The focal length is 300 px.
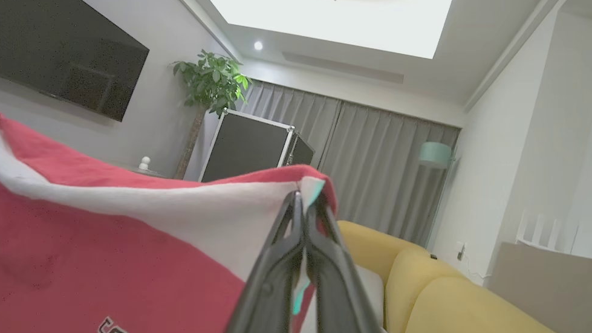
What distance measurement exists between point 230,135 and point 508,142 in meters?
2.129

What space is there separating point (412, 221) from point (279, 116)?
209.1 cm

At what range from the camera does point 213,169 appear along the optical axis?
9.031 ft

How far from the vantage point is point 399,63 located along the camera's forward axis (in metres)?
3.079

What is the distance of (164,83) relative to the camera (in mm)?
3111

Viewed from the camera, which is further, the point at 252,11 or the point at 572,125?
the point at 252,11

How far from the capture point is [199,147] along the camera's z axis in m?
3.788

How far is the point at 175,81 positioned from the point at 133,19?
734 mm

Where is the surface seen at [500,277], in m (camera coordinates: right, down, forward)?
(0.929, 0.506, 1.300)

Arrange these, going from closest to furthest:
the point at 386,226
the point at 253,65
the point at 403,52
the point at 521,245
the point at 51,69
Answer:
the point at 521,245 → the point at 51,69 → the point at 403,52 → the point at 386,226 → the point at 253,65

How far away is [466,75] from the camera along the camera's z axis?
2.846m

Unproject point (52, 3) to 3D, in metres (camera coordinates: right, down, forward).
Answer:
(-1.586, -1.060, 1.926)

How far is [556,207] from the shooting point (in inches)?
53.25

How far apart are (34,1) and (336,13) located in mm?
2193

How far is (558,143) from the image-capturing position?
4.616 ft

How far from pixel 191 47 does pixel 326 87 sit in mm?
1639

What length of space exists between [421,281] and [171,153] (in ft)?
9.856

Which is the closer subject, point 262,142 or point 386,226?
point 262,142

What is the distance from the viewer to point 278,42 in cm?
356.3

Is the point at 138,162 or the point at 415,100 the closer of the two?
the point at 138,162

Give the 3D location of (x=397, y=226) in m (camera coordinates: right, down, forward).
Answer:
(1.162, 0.693, 3.363)

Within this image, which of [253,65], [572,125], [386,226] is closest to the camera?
[572,125]

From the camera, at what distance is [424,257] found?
1.747 meters
